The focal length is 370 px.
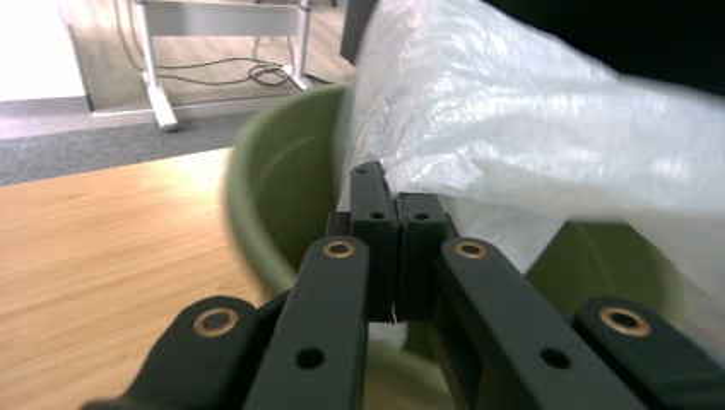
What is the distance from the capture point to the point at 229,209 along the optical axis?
0.146 metres

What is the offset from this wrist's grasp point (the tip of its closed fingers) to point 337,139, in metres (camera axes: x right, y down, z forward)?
(-0.022, -0.041, 0.150)

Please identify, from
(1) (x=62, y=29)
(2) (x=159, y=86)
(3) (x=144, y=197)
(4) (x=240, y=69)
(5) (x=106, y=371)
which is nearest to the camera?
(5) (x=106, y=371)

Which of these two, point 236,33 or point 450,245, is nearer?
point 450,245

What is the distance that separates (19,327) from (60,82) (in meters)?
1.526

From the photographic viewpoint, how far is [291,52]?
2139 millimetres

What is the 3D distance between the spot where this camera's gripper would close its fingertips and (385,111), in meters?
0.064

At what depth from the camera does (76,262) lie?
1.077 feet

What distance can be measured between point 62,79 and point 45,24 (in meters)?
0.194

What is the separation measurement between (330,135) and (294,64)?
6.469 feet

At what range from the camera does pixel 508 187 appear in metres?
0.134

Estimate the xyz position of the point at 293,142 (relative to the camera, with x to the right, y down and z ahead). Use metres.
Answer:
(-0.043, -0.039, 0.229)

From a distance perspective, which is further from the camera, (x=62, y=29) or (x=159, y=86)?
(x=159, y=86)

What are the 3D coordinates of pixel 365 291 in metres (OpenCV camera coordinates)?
(0.000, 0.015, 0.066)

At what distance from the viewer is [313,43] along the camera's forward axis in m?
2.599

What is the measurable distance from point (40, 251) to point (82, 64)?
189.5cm

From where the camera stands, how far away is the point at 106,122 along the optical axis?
4.855ft

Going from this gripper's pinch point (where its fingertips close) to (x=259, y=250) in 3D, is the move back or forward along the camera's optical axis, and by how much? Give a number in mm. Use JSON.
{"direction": "forward", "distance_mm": 26}

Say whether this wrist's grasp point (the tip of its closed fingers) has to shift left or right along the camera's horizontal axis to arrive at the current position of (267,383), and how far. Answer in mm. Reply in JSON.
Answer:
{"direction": "left", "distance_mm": 17}

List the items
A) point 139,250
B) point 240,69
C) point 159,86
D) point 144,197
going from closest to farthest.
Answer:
point 139,250 → point 144,197 → point 159,86 → point 240,69

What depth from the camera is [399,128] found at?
14.9 centimetres

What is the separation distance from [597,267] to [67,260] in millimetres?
416

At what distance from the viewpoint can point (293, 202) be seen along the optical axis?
25.1 centimetres

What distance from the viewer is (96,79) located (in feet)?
5.483

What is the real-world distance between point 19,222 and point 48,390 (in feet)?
0.594

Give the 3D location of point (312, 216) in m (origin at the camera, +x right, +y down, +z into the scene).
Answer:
(-0.037, 0.008, 0.275)

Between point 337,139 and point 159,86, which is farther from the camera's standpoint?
point 159,86
